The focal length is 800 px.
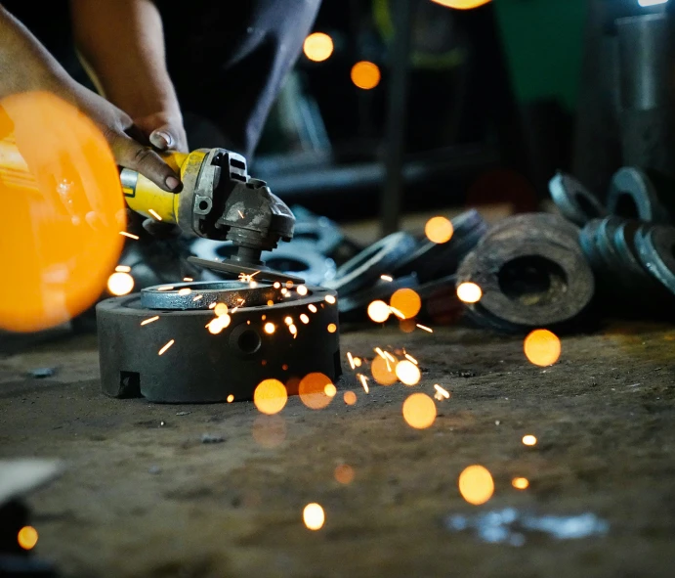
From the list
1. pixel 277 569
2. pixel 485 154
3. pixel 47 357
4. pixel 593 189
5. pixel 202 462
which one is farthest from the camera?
pixel 485 154

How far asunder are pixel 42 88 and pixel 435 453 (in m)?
1.56

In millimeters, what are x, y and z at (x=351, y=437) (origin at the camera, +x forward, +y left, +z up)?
(1761, -30, -326)

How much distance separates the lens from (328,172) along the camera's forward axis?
7254 millimetres

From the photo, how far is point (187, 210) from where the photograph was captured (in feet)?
7.41

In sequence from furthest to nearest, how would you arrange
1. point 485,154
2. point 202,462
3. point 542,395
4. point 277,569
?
point 485,154, point 542,395, point 202,462, point 277,569

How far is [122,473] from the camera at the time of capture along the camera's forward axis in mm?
1583

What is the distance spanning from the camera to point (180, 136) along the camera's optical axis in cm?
271

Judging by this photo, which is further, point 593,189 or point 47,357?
point 593,189

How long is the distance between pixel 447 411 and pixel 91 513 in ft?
2.97

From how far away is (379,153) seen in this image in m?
8.81

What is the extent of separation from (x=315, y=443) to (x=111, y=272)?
5.99 ft

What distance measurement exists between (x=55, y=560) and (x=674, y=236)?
2.39m

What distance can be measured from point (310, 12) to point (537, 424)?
2503mm

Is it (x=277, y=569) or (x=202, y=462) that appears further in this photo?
(x=202, y=462)

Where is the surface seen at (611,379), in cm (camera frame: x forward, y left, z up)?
(219, -75, -25)

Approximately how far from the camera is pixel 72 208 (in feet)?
7.79

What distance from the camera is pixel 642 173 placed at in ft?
11.2

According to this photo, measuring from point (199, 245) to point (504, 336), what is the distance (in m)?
1.42

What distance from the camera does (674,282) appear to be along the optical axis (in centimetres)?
268

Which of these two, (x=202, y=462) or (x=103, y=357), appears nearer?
(x=202, y=462)

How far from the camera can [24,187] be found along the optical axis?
2480mm

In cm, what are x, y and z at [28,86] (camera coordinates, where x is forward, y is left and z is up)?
(234, 90, 59)
